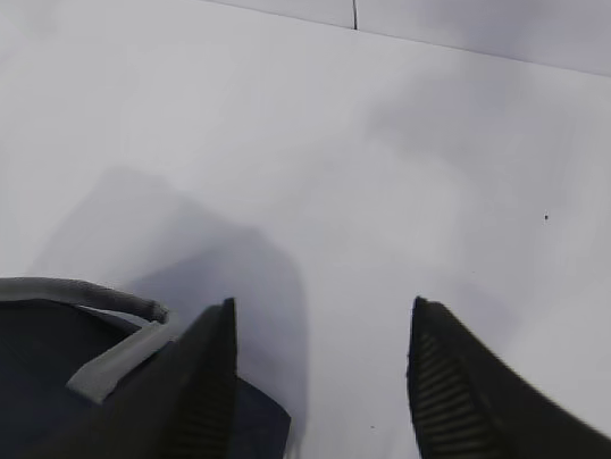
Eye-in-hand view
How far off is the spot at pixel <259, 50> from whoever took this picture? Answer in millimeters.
647 mm
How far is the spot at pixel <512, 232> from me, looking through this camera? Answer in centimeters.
50.7 cm
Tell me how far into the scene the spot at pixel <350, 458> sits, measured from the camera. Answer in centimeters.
44.2 cm
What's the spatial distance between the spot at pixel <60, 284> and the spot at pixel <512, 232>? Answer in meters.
0.377 m
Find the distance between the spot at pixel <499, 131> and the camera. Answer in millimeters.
555 mm
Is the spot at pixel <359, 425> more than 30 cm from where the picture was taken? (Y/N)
Y
